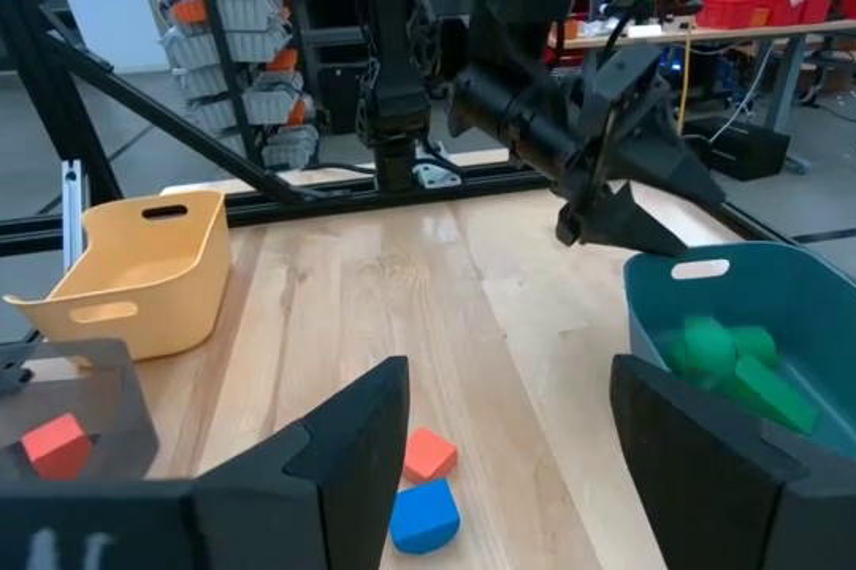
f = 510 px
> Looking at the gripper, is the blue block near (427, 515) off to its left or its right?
Going by the photo, left.
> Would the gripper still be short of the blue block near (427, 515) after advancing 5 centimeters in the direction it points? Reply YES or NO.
YES
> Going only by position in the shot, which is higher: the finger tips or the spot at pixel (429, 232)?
The spot at pixel (429, 232) is higher in the shot.
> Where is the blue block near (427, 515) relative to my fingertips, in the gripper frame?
It's 2.8 centimeters to the left, 16.2 centimeters down and 12.5 centimeters forward.
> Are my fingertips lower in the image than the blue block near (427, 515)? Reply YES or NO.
NO.
